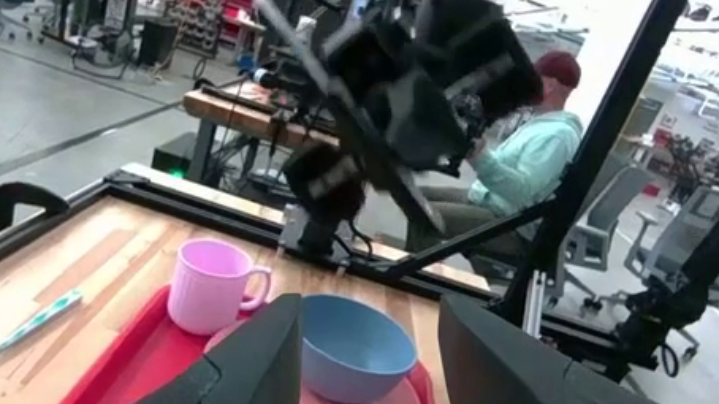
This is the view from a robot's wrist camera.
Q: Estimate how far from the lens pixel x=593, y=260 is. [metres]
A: 2.37 meters
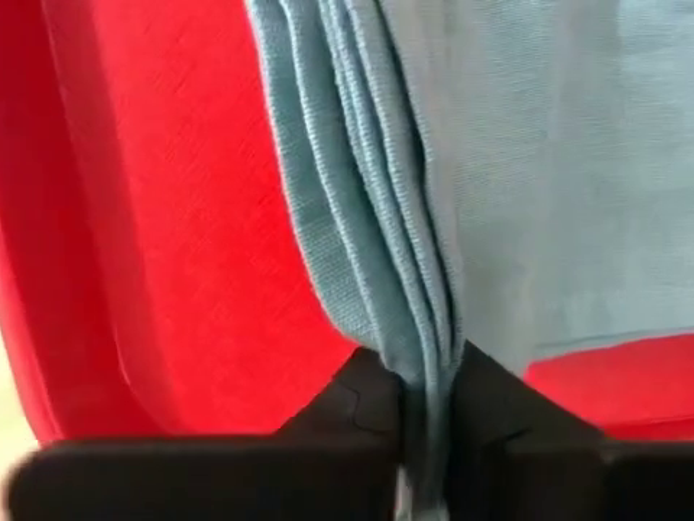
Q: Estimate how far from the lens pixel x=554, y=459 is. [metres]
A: 0.05 meters
